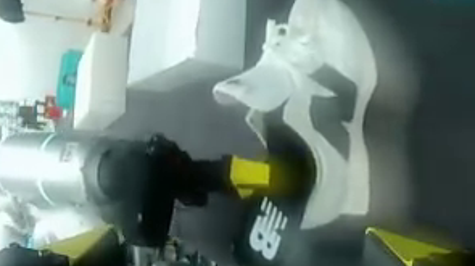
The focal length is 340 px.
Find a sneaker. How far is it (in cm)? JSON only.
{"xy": [314, 73], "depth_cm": 36.2}
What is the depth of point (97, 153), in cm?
35.6
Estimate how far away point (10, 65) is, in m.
3.745
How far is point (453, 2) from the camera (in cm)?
29.8
